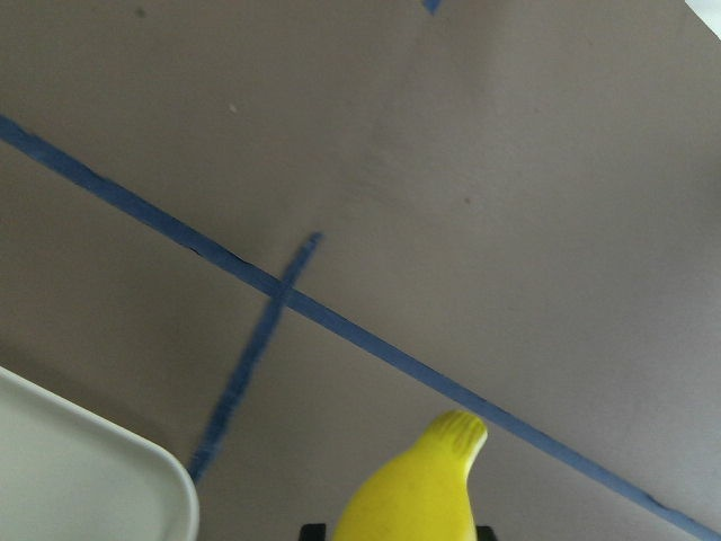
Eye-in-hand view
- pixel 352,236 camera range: 295 mm
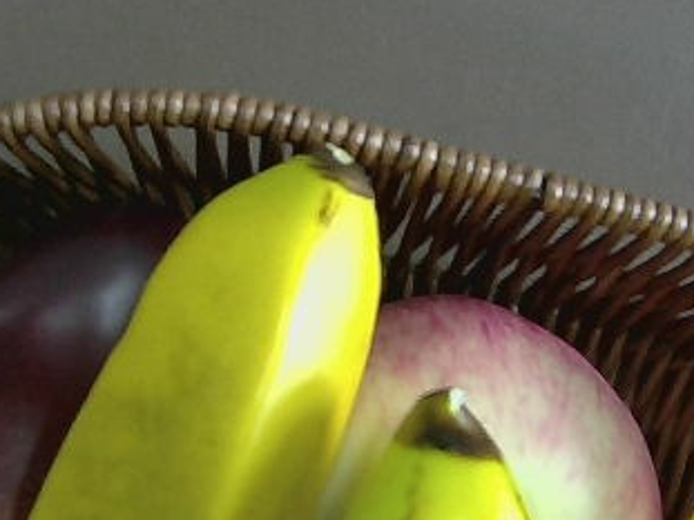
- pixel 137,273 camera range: 186 mm
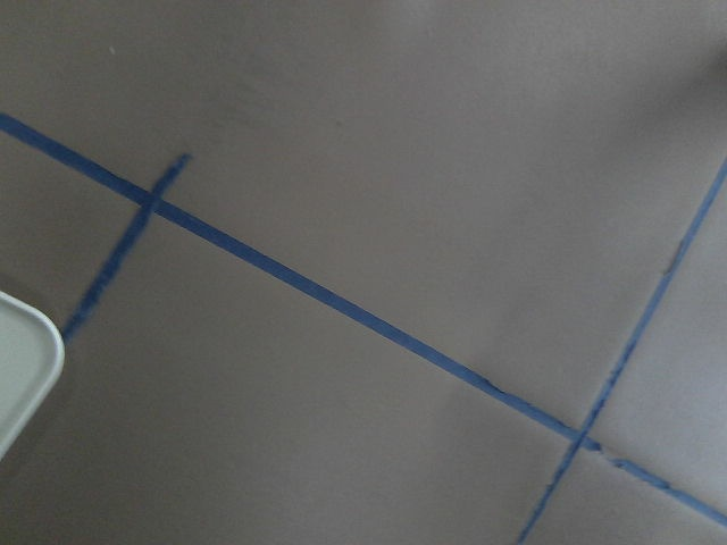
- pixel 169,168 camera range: 341 mm
